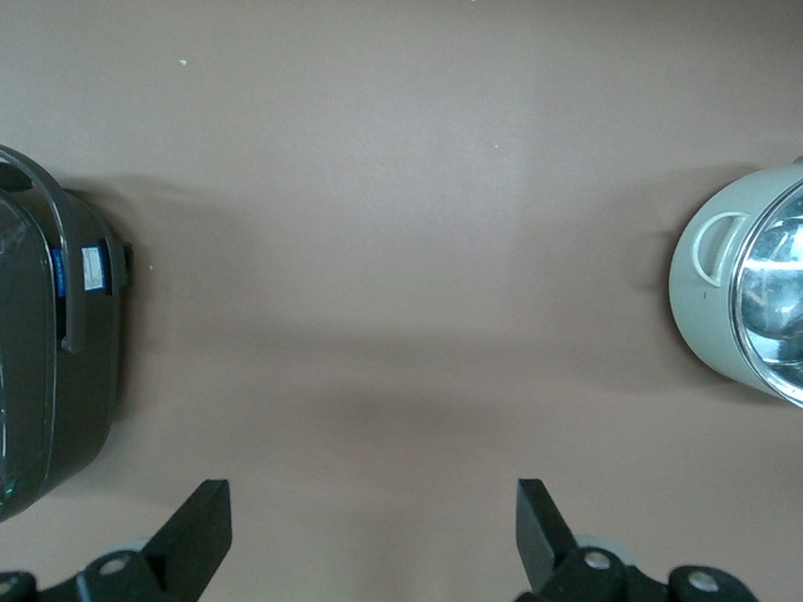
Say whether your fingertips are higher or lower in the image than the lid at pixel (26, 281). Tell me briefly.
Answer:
The fingertips are lower in the image.
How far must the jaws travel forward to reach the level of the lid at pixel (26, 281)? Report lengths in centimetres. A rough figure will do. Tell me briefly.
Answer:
Still 29 centimetres.
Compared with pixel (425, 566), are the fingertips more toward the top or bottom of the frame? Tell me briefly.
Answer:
The fingertips are closer to the top edge than pixel (425, 566).
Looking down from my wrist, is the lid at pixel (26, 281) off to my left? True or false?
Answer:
true
